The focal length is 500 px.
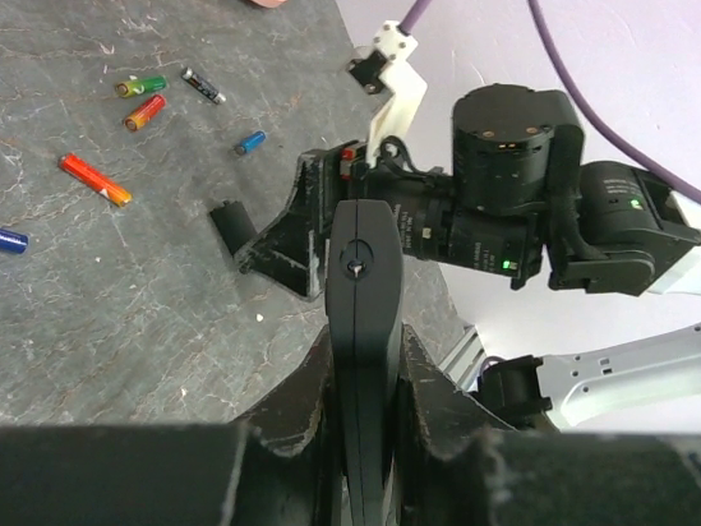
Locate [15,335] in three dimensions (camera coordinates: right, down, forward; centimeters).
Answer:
(-16.5, 3.6, 25.4)

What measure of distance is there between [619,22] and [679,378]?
0.53 metres

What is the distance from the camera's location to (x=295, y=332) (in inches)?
17.36

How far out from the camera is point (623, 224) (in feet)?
0.93

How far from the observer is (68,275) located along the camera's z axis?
287 mm

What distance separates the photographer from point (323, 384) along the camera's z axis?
0.10m

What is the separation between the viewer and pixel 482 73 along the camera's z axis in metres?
0.78

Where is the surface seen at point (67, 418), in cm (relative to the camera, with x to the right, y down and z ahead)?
(-14.4, 7.9, 25.9)

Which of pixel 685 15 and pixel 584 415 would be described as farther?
pixel 685 15

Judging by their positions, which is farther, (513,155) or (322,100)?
(322,100)

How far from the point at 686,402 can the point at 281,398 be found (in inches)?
33.65

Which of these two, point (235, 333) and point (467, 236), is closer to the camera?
point (467, 236)

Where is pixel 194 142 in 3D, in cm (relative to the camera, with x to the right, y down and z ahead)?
(-12.6, -9.8, 41.5)

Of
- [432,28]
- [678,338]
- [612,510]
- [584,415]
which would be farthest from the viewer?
[432,28]

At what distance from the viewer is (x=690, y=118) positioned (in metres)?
0.67

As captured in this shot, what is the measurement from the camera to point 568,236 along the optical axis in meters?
0.29

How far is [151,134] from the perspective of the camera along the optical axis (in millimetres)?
377

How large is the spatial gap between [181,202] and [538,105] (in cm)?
25.7

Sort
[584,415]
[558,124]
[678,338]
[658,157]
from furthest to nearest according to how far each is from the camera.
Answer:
1. [658,157]
2. [584,415]
3. [678,338]
4. [558,124]

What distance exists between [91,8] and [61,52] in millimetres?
58

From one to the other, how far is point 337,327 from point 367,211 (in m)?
0.02

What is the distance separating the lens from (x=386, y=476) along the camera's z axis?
112mm
